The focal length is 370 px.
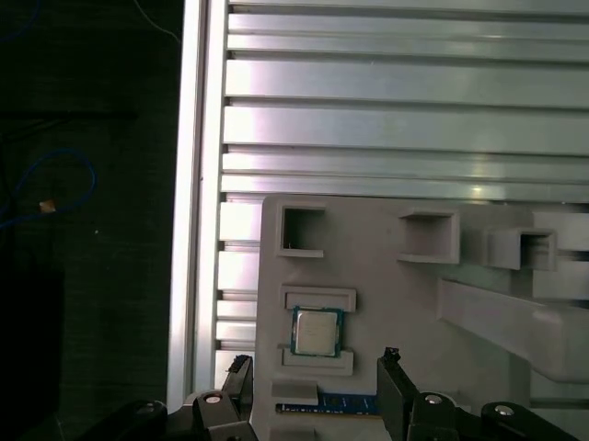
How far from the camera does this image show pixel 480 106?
300 mm

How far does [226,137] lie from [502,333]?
0.784 ft

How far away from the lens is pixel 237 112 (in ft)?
0.990

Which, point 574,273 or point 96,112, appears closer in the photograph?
point 574,273

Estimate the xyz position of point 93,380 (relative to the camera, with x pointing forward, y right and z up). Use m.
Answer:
(1.135, -0.628, -0.489)

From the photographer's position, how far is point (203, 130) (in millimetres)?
304

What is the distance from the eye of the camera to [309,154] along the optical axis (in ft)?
0.988

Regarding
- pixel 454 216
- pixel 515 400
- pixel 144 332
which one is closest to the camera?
pixel 454 216

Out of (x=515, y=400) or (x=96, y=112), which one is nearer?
(x=515, y=400)

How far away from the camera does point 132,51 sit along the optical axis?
118.0 centimetres

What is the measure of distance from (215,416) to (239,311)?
0.654 ft

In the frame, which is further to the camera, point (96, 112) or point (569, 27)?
point (96, 112)

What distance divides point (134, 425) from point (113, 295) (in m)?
1.187

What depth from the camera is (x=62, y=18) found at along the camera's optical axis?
119.2 centimetres

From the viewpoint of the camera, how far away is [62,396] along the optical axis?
1136mm

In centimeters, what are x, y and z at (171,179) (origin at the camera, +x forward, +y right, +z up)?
(116.0, -38.7, 14.7)

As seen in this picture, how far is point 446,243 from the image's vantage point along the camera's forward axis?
259 mm

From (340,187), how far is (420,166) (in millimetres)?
68

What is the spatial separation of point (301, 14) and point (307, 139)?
0.353ft

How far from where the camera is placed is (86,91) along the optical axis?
3.869 feet

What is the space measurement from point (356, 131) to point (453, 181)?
0.089 metres

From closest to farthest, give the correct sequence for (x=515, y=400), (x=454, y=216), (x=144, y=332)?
(x=454, y=216), (x=515, y=400), (x=144, y=332)

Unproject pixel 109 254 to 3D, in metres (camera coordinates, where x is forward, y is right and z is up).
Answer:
(1.151, -0.581, -0.091)
